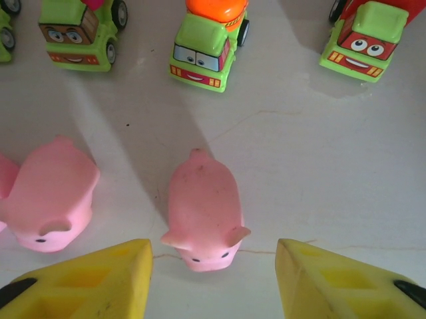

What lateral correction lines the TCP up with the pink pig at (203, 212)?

left: 5 millimeters

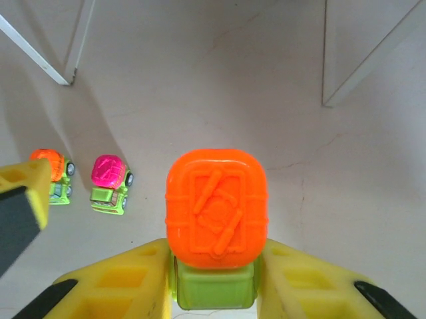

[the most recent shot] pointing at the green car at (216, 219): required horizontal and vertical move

right: 0 millimeters / up: 28 millimeters

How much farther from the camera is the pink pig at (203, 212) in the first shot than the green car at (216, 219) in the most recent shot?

30 millimeters

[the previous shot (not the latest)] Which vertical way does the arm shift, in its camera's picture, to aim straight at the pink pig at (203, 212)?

up

